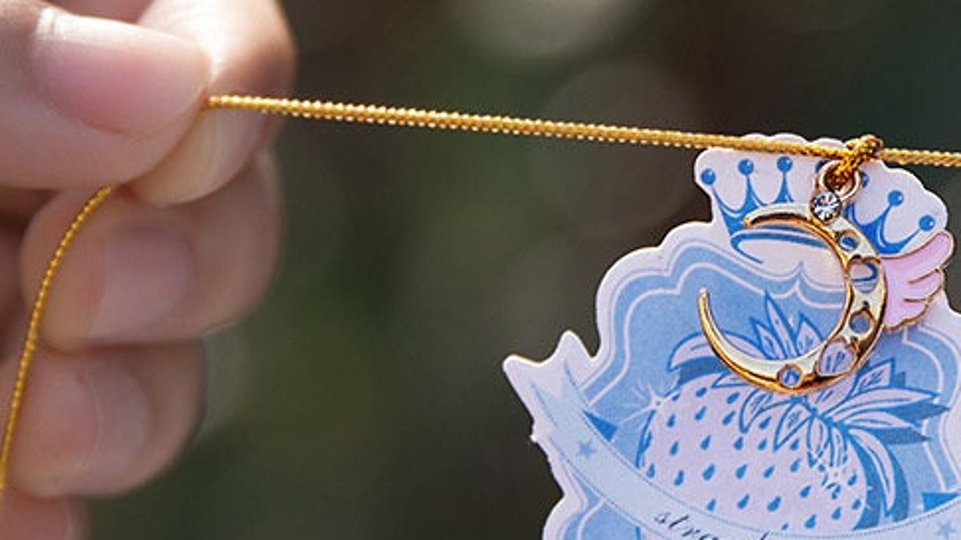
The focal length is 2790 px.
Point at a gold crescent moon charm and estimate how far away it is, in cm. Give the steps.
Position in the image: (851, 311)
Edges: (774, 388), (857, 226)
Apparent size = √((857 − 774)² + (388 − 226)²) = 182 px
Real size ≈ 1.6 cm
Depth = focal length × real size / apparent size = 2790 × 1.6 / 182 = 24.5 cm
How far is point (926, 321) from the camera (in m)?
0.245
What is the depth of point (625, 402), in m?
0.247
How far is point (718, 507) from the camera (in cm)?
24.5
